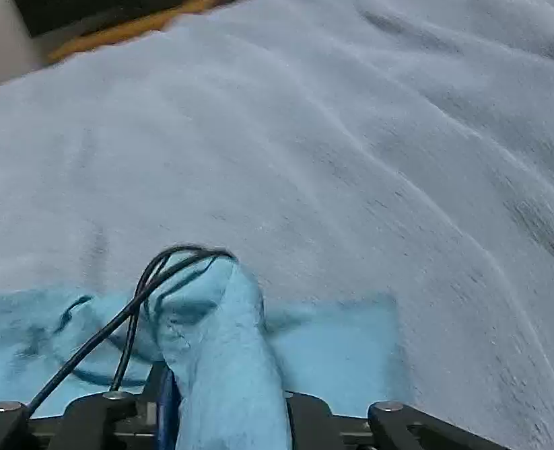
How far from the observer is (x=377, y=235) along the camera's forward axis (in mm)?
208

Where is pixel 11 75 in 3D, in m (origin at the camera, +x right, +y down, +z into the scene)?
(-1.006, -0.600, 1.682)

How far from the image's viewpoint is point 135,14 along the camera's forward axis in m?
1.488

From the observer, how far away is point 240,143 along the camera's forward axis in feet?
1.003

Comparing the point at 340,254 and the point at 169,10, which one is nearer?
the point at 340,254

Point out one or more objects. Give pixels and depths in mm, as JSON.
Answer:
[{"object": "bed cover", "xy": [463, 154], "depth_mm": 233}]

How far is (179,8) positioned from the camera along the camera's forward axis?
4.588ft

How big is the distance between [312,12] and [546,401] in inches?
18.08

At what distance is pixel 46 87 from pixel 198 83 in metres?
0.286

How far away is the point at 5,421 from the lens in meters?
0.074

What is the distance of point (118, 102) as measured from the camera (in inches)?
17.12

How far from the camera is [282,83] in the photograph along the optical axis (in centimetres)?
36.2

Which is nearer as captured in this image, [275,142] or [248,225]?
[248,225]

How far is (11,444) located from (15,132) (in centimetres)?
47.6

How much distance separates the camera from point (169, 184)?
0.290m

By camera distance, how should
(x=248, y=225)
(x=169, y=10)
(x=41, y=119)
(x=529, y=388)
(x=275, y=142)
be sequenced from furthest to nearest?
(x=169, y=10) > (x=41, y=119) > (x=275, y=142) > (x=248, y=225) > (x=529, y=388)

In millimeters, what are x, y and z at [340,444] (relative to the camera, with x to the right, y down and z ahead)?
(11, 36, 77)

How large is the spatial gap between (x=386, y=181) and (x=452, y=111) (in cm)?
6.8
